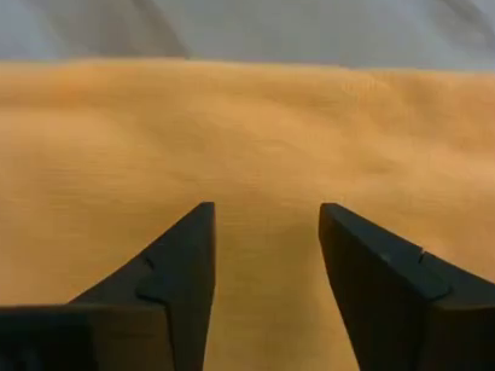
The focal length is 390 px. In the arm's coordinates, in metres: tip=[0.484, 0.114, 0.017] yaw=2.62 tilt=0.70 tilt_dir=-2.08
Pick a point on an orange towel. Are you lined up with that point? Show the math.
Orange towel: at (255, 131)
Where the gripper would land, going straight down: (274, 229)
Offset right in the picture ~ -0.006 m
Offset up in the picture ~ 0.034 m
Picture right, in the arm's axes = (cos(yaw), sin(yaw)) = (cos(2.62), sin(2.62)) = (-0.867, 0.498)
Picture up, in the arm's axes = (-sin(yaw), cos(yaw)) = (-0.498, -0.867)
Move = offset right * picture right + offset up * picture up = -0.006 * (-0.867, 0.498) + 0.034 * (-0.498, -0.867) = (-0.012, -0.032) m
Target = tip + move = (0.484, 0.114) + (-0.012, -0.032) = (0.472, 0.082) m
Length of the move = sqrt((-0.012)**2 + (-0.032)**2) = 0.034 m
Lined up (within 0.02 m)? 0.034 >= 0.02, so no
